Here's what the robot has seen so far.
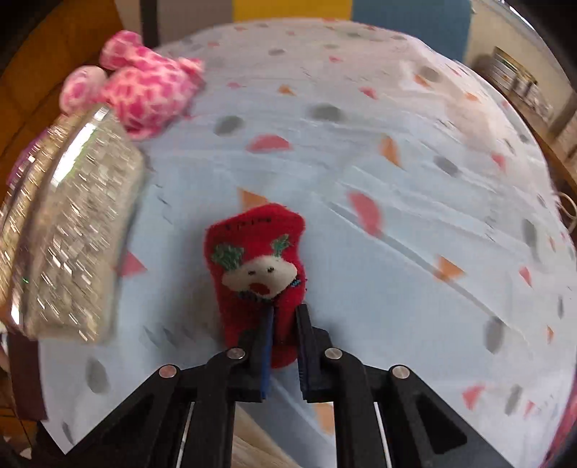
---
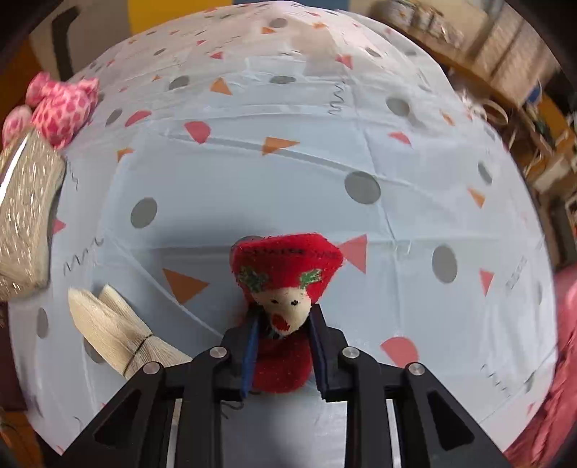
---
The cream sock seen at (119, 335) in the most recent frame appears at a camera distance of 0.102 m.
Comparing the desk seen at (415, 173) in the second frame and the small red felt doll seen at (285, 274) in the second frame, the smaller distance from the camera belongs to the small red felt doll.
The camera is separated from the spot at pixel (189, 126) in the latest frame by 0.183 m.
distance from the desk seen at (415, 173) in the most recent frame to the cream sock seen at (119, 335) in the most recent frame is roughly 0.267 m
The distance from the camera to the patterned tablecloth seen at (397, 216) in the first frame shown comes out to 0.157 m.
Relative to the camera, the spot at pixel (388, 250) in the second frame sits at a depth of 0.149 m.
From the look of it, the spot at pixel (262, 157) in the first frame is 0.183 m from the camera.
